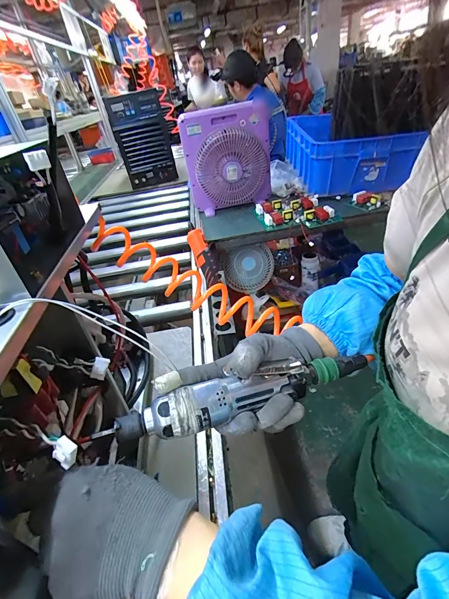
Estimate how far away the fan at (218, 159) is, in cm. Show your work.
Opposite edges: (213, 107), (213, 216)
Physical size ≈ 40.1 cm
Size in the image = 216 − 107 = 109 px
Focal length ≈ 310 px
Distance = focal length × physical size / size in the image = 310 × 40.1 / 109 = 114.0 cm
